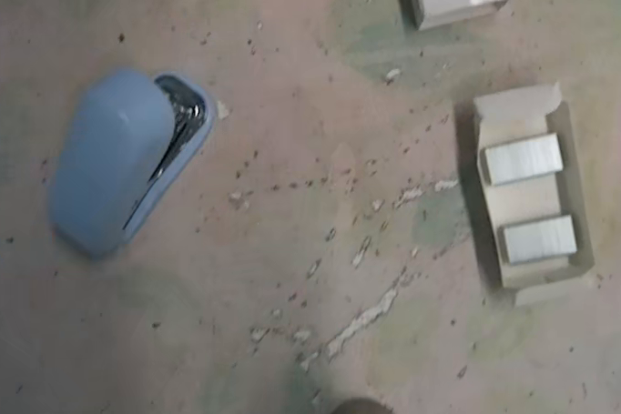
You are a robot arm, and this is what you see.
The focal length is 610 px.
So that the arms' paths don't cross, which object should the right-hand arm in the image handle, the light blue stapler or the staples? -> The staples.
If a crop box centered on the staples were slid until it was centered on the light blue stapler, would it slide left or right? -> Left.
